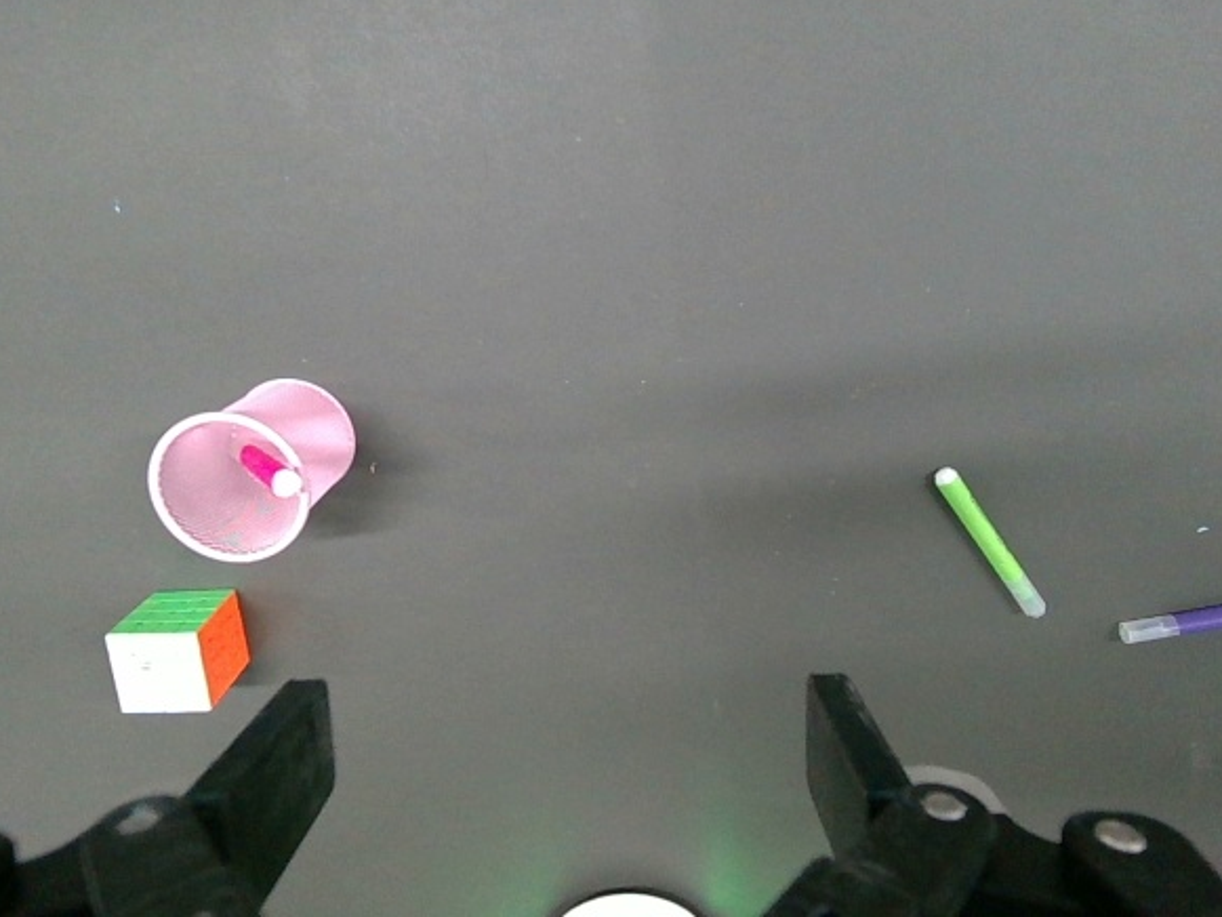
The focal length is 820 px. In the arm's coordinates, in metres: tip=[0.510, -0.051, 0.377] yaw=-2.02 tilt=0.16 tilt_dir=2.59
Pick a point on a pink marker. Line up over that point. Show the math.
Pink marker: pixel (268, 470)
Spot straight below the gripper: (615, 373)
Gap right in the image ≈ -0.199 m
Gap up in the image ≈ -0.037 m
Image right, in the arm's axes = (cos(yaw), sin(yaw)) = (cos(-2.02), sin(-2.02)) = (-0.434, -0.901)
Image up, in the arm's axes = (-sin(yaw), cos(yaw)) = (0.901, -0.434)
Move = gap right * image right + gap up * image up = -0.199 * (-0.434, -0.901) + (-0.037) * (0.901, -0.434) = (0.053, 0.195) m
Target = tip + move = (0.510, -0.051) + (0.053, 0.195) = (0.563, 0.144) m
Distance to move = sqrt(0.053^2 + 0.195^2) = 0.202 m
Lined up before moving (within 0.02 m)? 0.202 >= 0.02, so no
